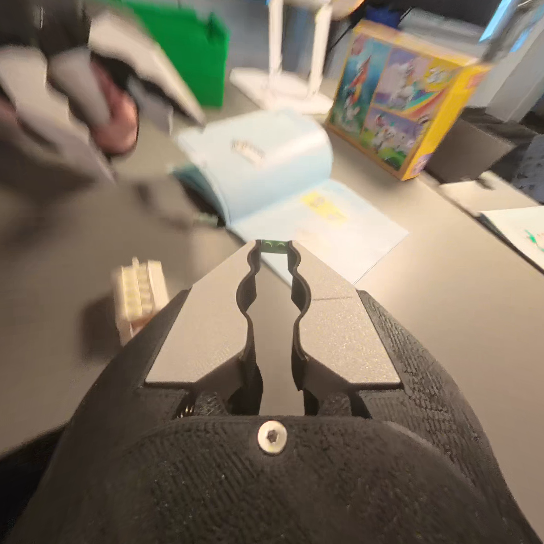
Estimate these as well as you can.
camera-to-pixel (45, 370) distance: 0.15 meters.
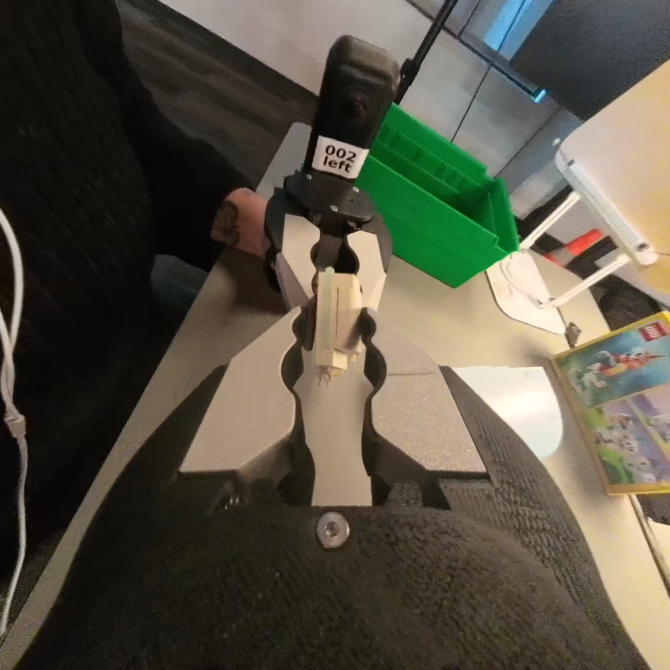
camera-to-pixel (458, 426) distance: 0.07 meters.
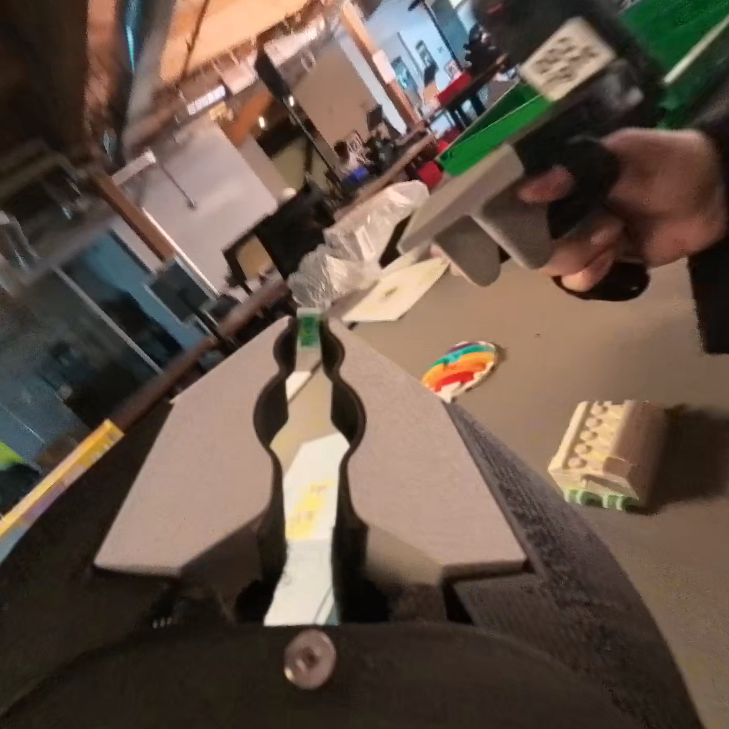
camera-to-pixel (350, 527) distance: 0.07 meters.
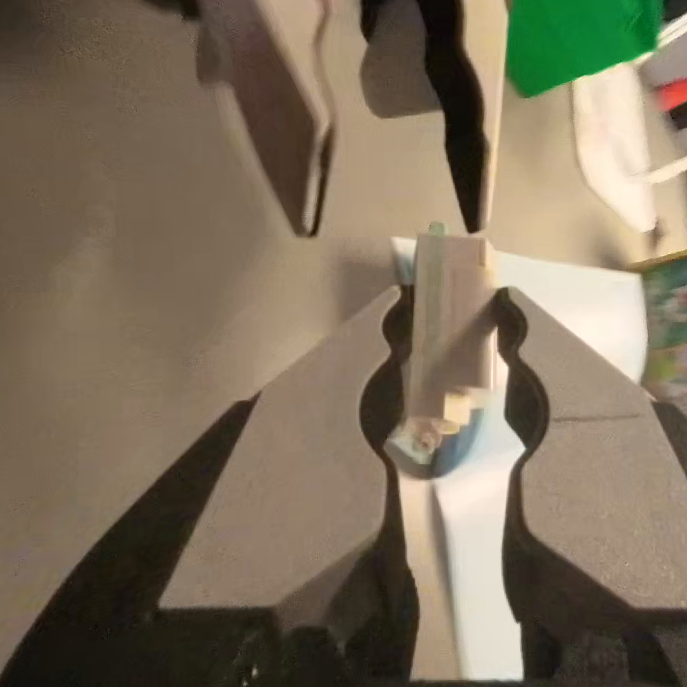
camera-to-pixel (122, 666) distance: 0.06 meters.
